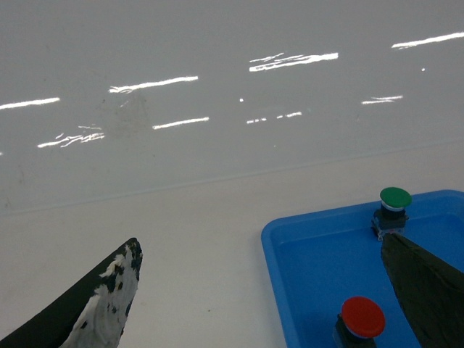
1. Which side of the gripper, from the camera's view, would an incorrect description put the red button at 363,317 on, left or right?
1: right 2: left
2: left
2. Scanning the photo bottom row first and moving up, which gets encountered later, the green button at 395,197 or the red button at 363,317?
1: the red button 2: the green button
2: the green button
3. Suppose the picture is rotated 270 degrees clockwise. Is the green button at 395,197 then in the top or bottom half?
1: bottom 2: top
2: top
